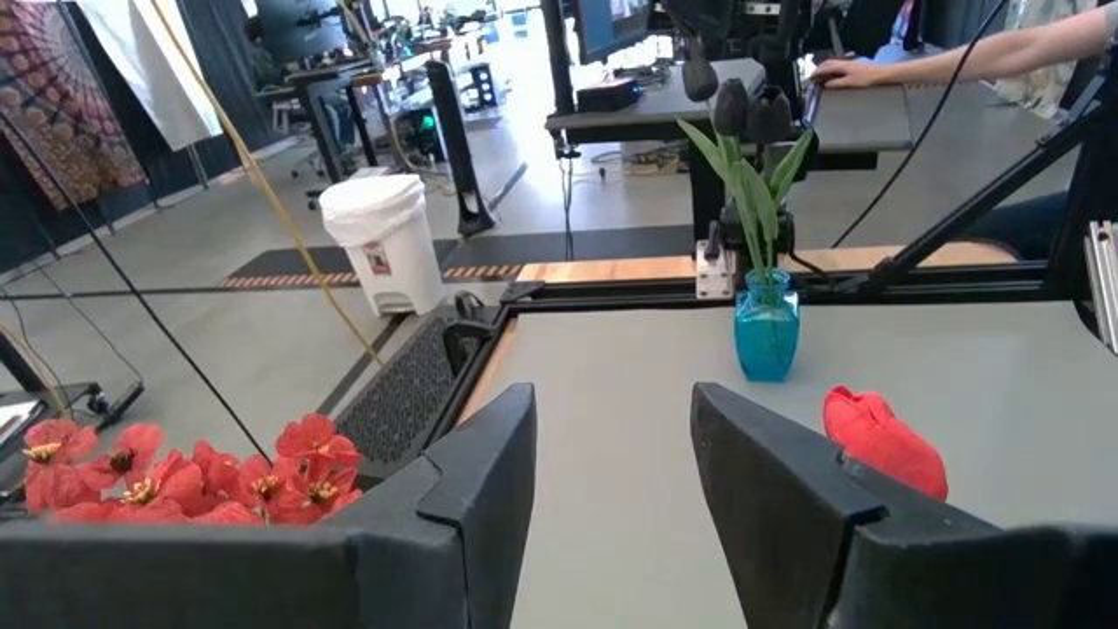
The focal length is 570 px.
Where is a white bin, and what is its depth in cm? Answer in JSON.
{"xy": [374, 207], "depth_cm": 232.8}
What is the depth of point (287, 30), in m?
3.488
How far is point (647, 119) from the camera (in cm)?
123.4
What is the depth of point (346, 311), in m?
2.791
